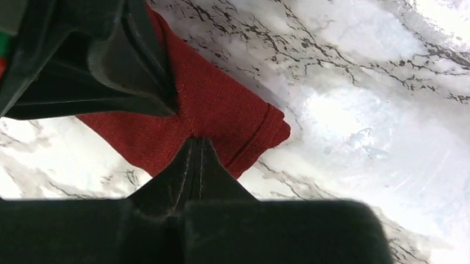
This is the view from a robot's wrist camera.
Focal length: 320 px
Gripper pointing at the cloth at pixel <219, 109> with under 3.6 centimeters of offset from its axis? Yep
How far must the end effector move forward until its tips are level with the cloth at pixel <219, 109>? That'd be 12 millimeters.
